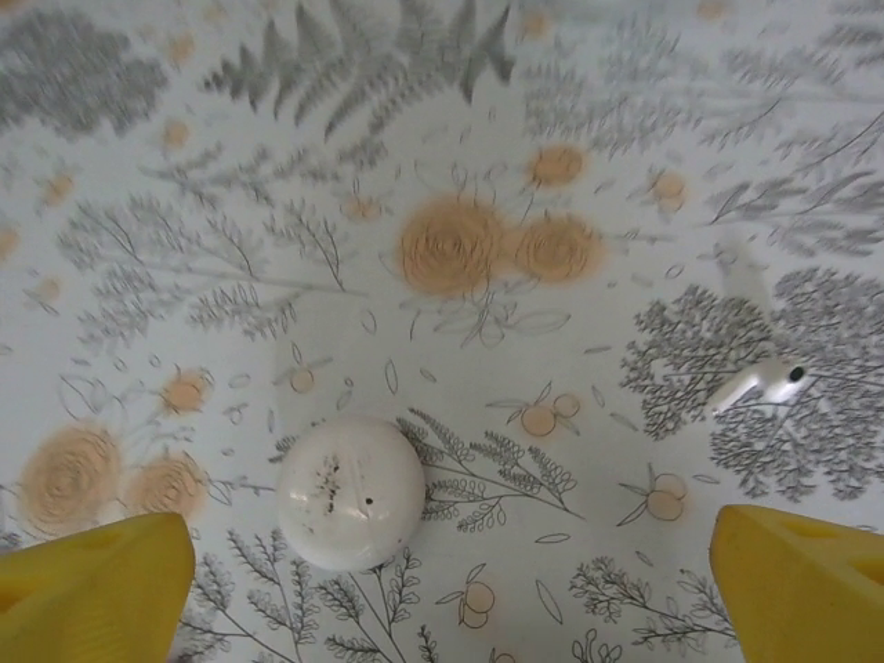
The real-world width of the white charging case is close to 0.048 m.
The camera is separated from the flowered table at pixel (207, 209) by 0.242 m.
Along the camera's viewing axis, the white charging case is 0.167 m out.
